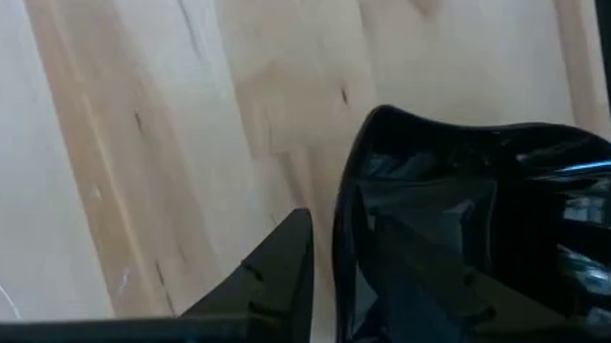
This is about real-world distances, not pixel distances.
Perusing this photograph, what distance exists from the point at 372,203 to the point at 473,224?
0.099 feet

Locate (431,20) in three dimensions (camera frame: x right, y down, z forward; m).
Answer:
(0.041, -0.049, 0.141)

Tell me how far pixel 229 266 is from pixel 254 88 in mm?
52

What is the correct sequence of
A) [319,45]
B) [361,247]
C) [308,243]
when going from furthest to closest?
[319,45] → [361,247] → [308,243]

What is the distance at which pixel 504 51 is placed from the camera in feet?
0.496

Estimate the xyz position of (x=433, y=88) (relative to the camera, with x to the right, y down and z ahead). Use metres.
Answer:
(0.042, -0.028, 0.143)

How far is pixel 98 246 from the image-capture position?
0.117m

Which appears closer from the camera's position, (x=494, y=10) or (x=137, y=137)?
(x=137, y=137)

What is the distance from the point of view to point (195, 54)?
4.70 inches

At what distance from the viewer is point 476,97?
5.87 inches

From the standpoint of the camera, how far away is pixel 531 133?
115 mm

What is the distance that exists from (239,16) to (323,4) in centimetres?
2.6

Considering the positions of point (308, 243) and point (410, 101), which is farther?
point (410, 101)

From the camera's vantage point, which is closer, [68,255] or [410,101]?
[68,255]

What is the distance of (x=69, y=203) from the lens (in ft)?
0.373

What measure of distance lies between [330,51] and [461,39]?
1.88 inches

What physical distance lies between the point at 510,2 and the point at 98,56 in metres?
0.134

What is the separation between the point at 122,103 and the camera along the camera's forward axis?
11.5 centimetres

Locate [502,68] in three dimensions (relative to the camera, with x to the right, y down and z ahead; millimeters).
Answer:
(69, -36, 151)

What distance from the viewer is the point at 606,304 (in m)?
0.120

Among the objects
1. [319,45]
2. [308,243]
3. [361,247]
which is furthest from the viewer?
[319,45]

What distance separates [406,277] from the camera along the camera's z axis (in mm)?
81

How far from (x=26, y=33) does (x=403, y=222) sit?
103 mm
